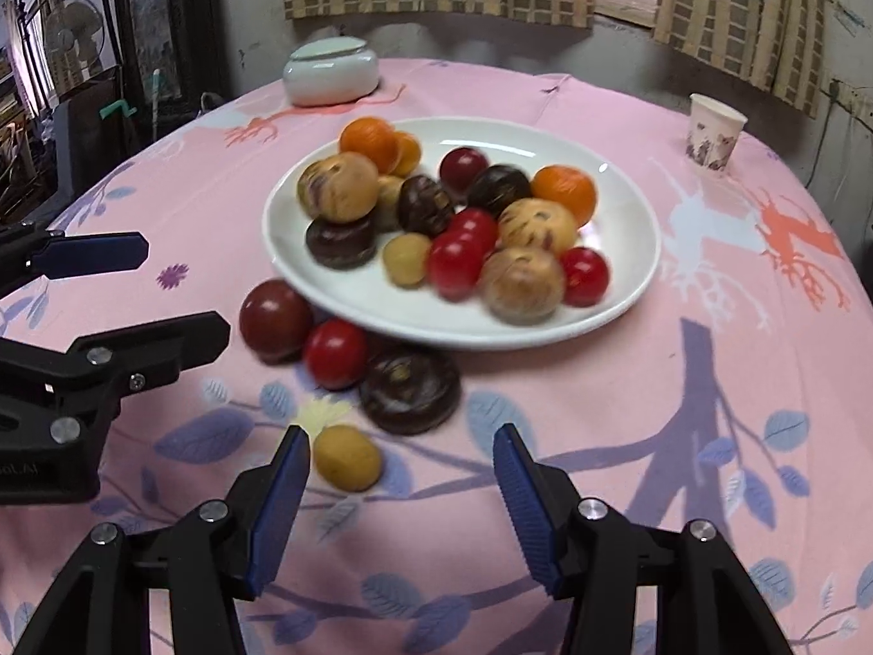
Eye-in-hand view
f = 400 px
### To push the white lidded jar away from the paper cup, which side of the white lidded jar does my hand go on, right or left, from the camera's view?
right

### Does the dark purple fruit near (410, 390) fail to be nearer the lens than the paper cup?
no

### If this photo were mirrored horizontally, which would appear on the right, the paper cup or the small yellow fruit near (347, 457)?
the small yellow fruit

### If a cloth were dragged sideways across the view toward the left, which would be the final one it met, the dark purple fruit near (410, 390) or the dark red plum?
the dark red plum

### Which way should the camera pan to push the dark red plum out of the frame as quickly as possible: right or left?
right

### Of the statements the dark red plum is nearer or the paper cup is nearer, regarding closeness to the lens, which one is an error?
the paper cup is nearer

